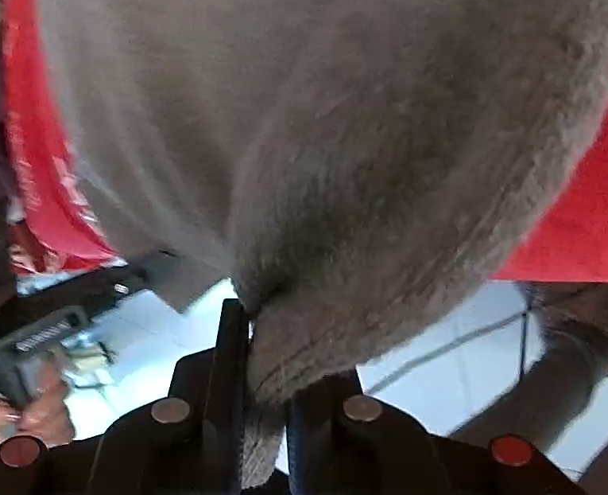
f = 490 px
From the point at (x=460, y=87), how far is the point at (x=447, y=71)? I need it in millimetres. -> approx. 4 mm
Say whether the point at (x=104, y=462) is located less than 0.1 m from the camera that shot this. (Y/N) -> Y
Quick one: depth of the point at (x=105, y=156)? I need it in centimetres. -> approx. 23.1 cm
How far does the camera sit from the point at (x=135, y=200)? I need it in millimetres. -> approx. 237 mm
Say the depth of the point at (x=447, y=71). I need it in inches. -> approx. 2.8 in
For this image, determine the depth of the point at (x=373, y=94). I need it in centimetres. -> approx. 8.3 cm
